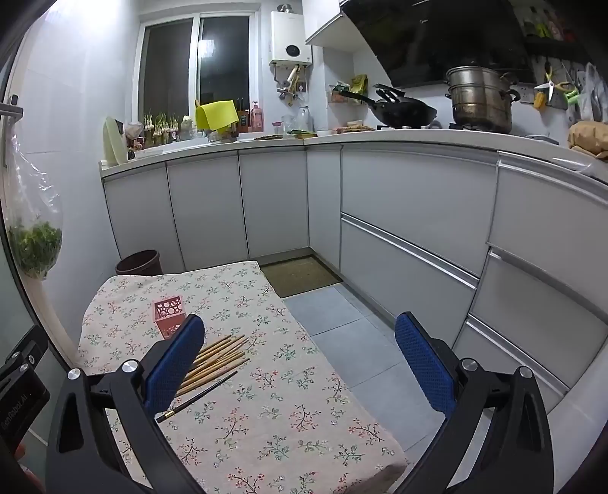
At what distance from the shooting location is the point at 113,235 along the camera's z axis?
1034 millimetres

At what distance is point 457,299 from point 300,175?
3.586 ft

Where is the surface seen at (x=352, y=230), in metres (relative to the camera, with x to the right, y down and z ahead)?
(0.239, -0.097, 1.048)

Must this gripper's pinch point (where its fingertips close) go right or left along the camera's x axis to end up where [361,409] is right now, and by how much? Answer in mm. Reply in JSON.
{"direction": "right", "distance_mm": 102}

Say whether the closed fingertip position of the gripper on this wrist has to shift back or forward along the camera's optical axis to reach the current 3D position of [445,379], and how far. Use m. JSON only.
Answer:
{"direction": "back", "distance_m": 0.067}

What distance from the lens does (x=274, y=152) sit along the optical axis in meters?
1.248

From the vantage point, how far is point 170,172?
1063mm

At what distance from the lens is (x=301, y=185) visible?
138.1 centimetres

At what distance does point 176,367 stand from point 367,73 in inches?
75.14

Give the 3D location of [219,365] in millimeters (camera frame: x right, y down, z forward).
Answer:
(-166, 236, 425)

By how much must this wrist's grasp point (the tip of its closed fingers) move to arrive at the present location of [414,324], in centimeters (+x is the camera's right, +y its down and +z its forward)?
(5.1, -0.3, -3.4)

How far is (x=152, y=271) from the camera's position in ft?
3.151

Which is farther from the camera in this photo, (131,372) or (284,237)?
(284,237)

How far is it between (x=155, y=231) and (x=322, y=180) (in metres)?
0.975

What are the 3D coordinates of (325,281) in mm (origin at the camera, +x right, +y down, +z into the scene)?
(145, 166, 1322)

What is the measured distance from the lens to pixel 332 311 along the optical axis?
107.2 cm

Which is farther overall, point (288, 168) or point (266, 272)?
point (266, 272)

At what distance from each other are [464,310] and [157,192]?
1440 mm

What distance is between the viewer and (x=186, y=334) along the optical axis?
0.290 feet

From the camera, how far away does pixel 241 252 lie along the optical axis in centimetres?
139.8

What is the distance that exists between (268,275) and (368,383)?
88.8 centimetres

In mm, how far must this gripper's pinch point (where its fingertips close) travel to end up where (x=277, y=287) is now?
1166

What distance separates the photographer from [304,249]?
5.126 ft

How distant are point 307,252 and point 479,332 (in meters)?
1.208

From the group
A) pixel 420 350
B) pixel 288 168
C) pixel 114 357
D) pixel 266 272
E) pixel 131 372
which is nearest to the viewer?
pixel 131 372

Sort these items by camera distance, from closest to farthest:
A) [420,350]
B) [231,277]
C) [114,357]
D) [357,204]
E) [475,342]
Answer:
[420,350]
[114,357]
[475,342]
[231,277]
[357,204]

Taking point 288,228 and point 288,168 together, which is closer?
point 288,168
